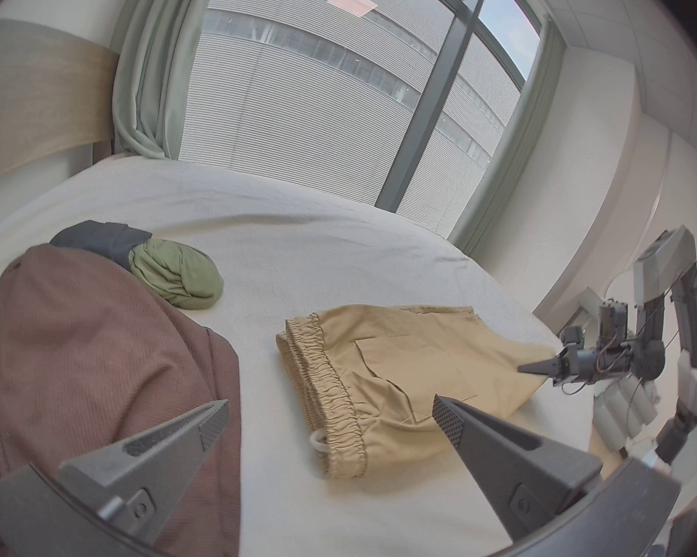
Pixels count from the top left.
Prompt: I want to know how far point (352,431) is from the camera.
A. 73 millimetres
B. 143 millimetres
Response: B

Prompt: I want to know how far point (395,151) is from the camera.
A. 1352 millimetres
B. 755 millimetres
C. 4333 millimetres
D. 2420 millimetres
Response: A

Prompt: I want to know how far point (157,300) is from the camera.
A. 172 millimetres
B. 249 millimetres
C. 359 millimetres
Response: A

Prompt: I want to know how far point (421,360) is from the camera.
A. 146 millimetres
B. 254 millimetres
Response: B

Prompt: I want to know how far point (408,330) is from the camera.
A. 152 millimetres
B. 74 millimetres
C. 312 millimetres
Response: C

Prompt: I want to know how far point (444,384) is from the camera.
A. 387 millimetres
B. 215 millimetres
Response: B

